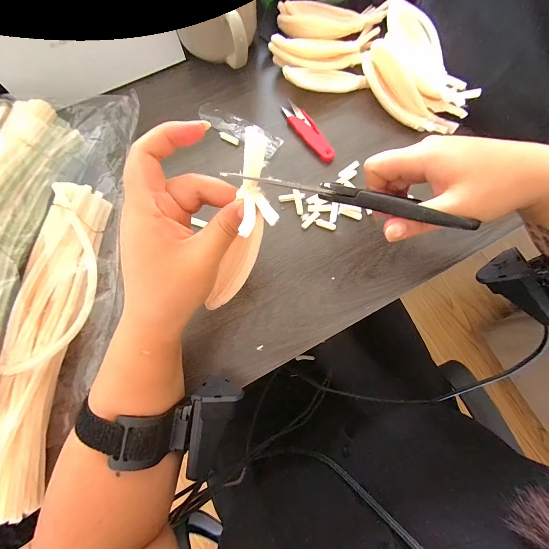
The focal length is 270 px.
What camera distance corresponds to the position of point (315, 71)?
1.144ft

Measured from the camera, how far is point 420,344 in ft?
1.651

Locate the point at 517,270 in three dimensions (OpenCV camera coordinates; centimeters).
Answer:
(20.5, -0.4, 22.0)

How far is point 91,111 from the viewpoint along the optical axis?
0.298m

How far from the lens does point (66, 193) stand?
0.278 metres

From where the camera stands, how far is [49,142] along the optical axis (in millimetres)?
280

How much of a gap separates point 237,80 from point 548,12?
35.8 centimetres

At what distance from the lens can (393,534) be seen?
18.6 centimetres

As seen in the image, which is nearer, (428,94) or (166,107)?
(428,94)

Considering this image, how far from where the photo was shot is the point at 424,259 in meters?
0.301

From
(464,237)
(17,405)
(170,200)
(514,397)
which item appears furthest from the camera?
(514,397)

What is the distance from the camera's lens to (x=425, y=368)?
1.564ft

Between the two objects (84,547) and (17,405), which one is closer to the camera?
(84,547)

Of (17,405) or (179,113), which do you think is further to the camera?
(179,113)

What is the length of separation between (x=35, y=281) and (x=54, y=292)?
0.061 feet

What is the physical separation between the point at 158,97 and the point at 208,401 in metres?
0.382

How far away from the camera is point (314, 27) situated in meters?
0.358

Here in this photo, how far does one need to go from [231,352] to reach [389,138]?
12.83 inches

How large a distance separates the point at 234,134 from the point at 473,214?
284 millimetres

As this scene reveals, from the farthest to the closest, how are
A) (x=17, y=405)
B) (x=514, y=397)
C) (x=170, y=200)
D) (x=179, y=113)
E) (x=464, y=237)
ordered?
(x=514, y=397), (x=179, y=113), (x=464, y=237), (x=17, y=405), (x=170, y=200)

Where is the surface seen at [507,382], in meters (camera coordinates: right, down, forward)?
(0.835, 0.385, 0.943)

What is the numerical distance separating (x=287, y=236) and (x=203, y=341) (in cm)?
14.8

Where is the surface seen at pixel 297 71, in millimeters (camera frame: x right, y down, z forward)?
(30, -261, 335)
